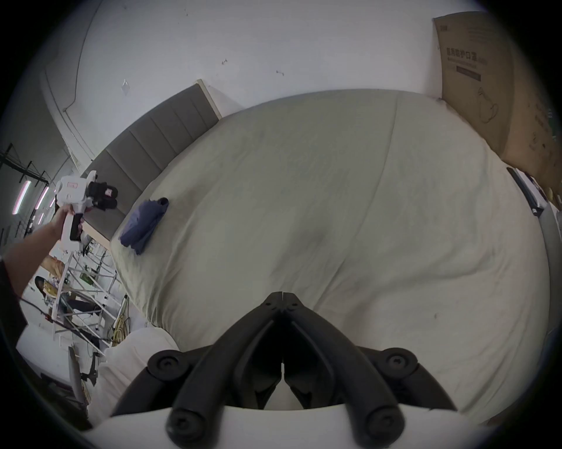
### which of the spot at pixel (414,229) and the spot at pixel (190,117) does the camera see from farther away
Of the spot at pixel (414,229) and the spot at pixel (190,117), the more remote from the camera is the spot at pixel (190,117).

### which of the spot at pixel (414,298) and the spot at pixel (220,247) does the camera see from farther away
Of the spot at pixel (414,298) and the spot at pixel (220,247), the more remote from the camera is the spot at pixel (220,247).

### which of the spot at pixel (191,187) and the spot at pixel (349,215) does the camera see from farther away
Of the spot at pixel (191,187) and the spot at pixel (349,215), the more remote from the camera is the spot at pixel (191,187).

### how far away is the spot at pixel (185,315) from the camera in this shot
[centimeters]
The z-distance from the camera to the spot at pixel (185,315) is 20.9 cm.

### what's the real distance the spot at pixel (414,298) to the spot at pixel (220,247)
[centimeters]
The spot at pixel (414,298) and the spot at pixel (220,247) are 28.4 cm apart.

